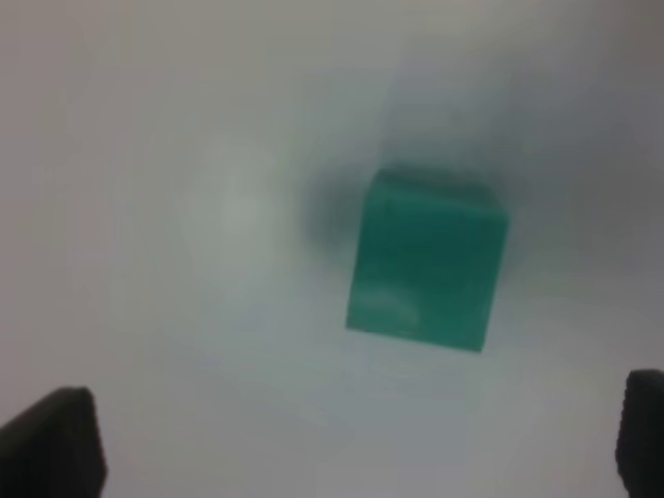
Is the teal cube at (434,227)'s width under 0.02 m? Reply YES or NO.
NO
